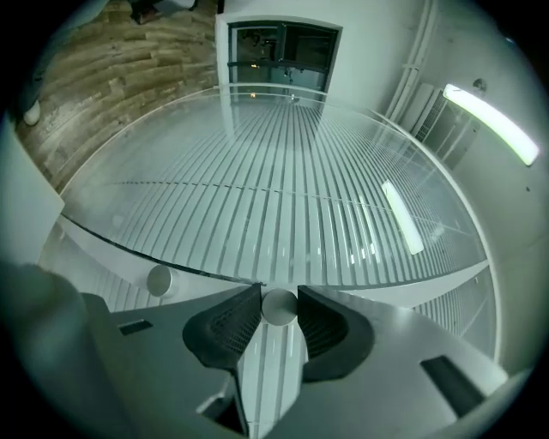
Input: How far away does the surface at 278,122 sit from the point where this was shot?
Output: 412 mm.
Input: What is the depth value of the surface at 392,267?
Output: 166 mm.
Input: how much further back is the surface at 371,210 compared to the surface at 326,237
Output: 35 mm.
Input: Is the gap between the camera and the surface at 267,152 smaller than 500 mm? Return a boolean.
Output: True
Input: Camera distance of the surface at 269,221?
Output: 197 mm.
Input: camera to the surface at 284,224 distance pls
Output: 196 mm.
